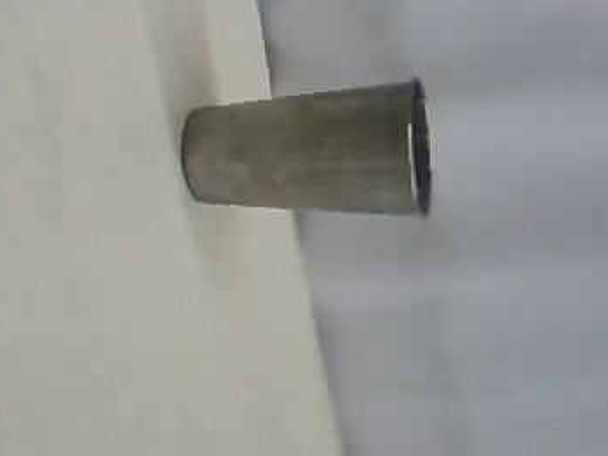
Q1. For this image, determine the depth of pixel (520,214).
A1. About 713 mm.

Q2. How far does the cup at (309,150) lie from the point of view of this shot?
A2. About 504 mm.

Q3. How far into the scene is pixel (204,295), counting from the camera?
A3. About 550 mm.

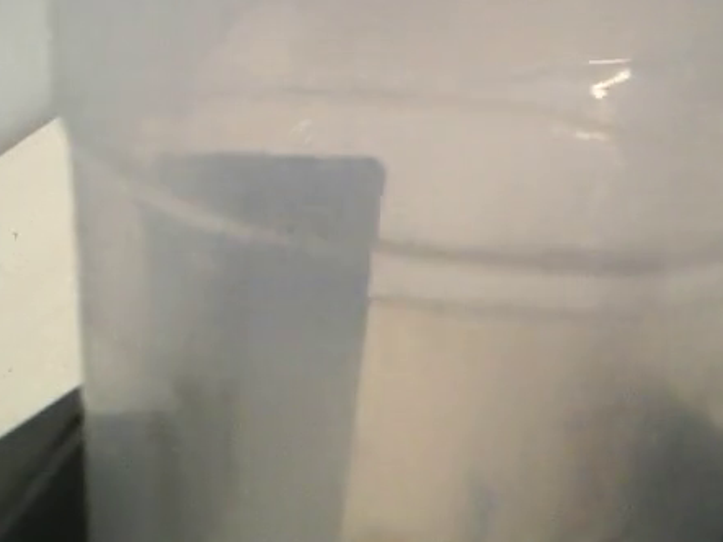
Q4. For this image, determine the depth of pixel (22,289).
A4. About 359 mm.

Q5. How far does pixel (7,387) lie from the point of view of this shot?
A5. About 296 mm.

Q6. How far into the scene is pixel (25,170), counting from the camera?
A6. About 489 mm.

